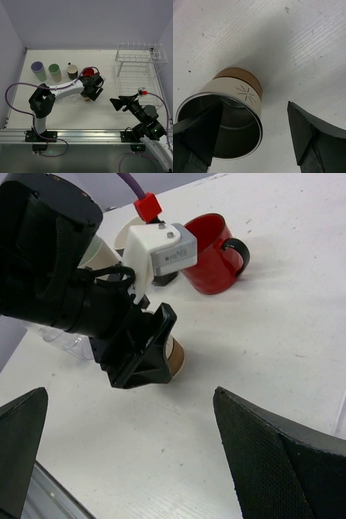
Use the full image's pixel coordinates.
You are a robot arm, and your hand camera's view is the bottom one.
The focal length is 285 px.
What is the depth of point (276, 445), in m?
0.08
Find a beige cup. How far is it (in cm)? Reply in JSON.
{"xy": [176, 357], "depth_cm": 39.0}
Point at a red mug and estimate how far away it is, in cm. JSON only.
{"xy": [212, 246], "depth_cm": 37.0}
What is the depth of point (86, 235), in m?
0.19
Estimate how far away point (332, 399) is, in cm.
27.4
